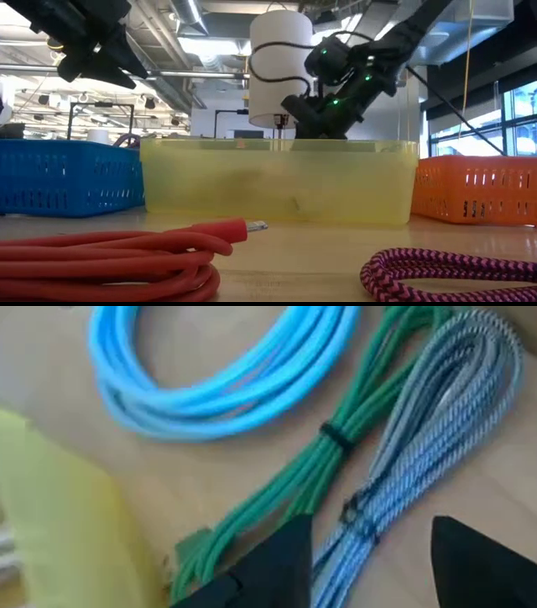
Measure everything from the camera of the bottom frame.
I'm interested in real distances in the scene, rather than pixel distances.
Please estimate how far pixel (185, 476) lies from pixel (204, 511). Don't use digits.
Twenty millimetres

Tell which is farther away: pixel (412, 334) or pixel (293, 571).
Pixel (412, 334)

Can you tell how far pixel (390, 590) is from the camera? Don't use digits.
One hundred fifty-seven millimetres

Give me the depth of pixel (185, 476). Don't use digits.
Two hundred thirteen millimetres

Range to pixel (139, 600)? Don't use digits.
One hundred eighty-one millimetres

